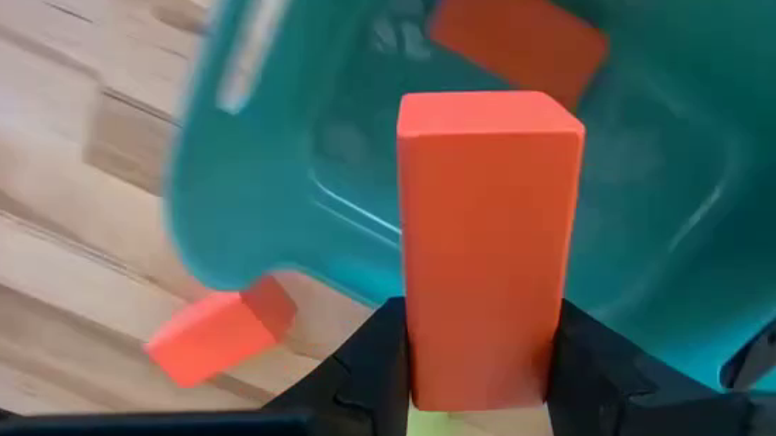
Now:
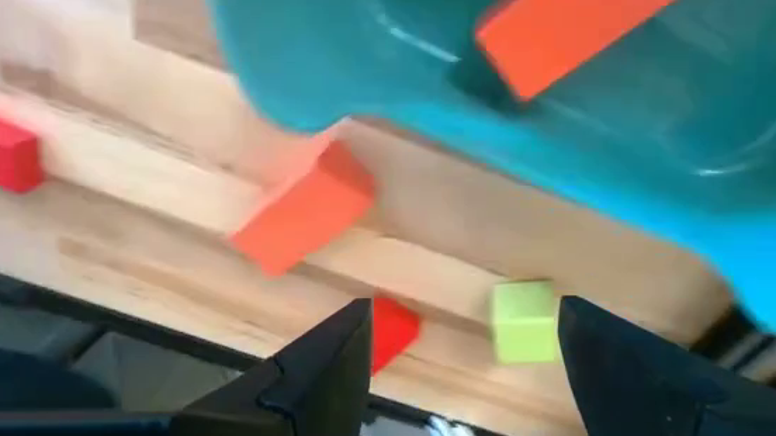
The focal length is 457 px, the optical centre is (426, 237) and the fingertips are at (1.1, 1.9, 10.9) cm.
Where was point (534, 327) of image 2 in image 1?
out of view
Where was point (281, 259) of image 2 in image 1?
[196, 371]
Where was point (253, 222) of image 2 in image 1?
[171, 337]
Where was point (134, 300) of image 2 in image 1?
[20, 395]
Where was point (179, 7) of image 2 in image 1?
[130, 144]
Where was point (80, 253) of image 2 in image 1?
out of view
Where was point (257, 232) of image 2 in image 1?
[175, 346]
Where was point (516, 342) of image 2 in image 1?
out of view
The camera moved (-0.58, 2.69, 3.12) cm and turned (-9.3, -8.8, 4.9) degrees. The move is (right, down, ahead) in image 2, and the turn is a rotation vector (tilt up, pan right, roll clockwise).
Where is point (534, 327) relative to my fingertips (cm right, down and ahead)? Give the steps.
Same point in image 1: out of view, so can't triangulate
Depth ~ 21.7 cm
Right of the camera = (x - centre x) * depth / focal length = (534 - 426) * 21.7 / 457 = 5.1 cm
Down from the camera = (y - centre y) * depth / focal length = (327 - 237) * 21.7 / 457 = 4.3 cm
Offset = (right, down, depth) - fingertips = (5.1, 4.3, 21.7) - (1.1, 1.9, 10.9) = (4.0, 2.4, 10.8) cm
Would closing now pinch that exact spot? no
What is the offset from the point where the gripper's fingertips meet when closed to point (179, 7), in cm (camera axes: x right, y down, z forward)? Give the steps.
Same point in image 1: (130, 144)
Lens distortion: small
With the camera's turn undone = (130, 144) rotated by (9.3, 8.8, -4.9) degrees = (202, 97)
Parallax in y = 97 - 7 = 90 px
Pixels from centre = 97 - 237 = -140 px
Depth = (focal length * move down - pixels from centre * move ahead) / parallax = (457 * 2.69 - (-140) * 3.12) / 90 = (1229.33 - (-436.8)) / 90 = 1666.13 / 90 = 18.5 cm
Right of the camera ~ -10.1 cm
Down from the camera ~ -9.4 cm
Offset = (right, down, depth) - fingertips = (-10.1, -9.4, 18.5) - (1.1, 1.9, 10.9) = (-11.2, -11.3, 7.6) cm
Would closing now pinch that exact spot? no
